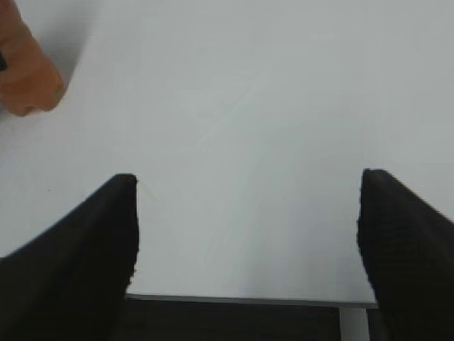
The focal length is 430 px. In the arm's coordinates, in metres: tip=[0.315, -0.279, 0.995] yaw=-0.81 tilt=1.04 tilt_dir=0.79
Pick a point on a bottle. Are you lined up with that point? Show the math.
Bottle: at (30, 83)
Spot straight below the gripper: (261, 336)
Offset right in the image ≈ -0.215 m
Offset up in the image ≈ 0.220 m
Image right, in the arm's axes = (cos(yaw), sin(yaw)) = (cos(-0.81), sin(-0.81)) = (0.689, -0.724)
Image up, in the arm's axes = (-sin(yaw), cos(yaw)) = (0.724, 0.689)
Move = offset right × image right + offset up × image up = -0.215 × (0.689, -0.724) + 0.220 × (0.724, 0.689) = (0.011, 0.307) m
New position = tip + move = (0.315, -0.279) + (0.011, 0.307) = (0.326, 0.028) m
Length of the move = √(0.011² + 0.307²) = 0.307 m
Lined up (within 0.02 m)? 0.307 ≥ 0.02, so no
